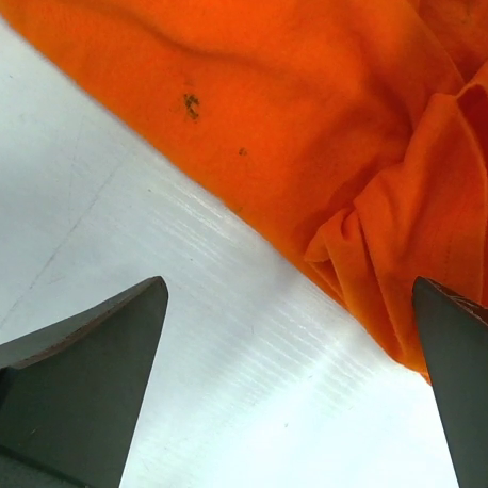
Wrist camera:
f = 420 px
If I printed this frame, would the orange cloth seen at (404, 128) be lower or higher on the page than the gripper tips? higher
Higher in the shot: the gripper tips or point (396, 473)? the gripper tips
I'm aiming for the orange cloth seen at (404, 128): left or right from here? right
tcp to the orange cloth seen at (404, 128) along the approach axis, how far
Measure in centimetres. about 7.2 centimetres
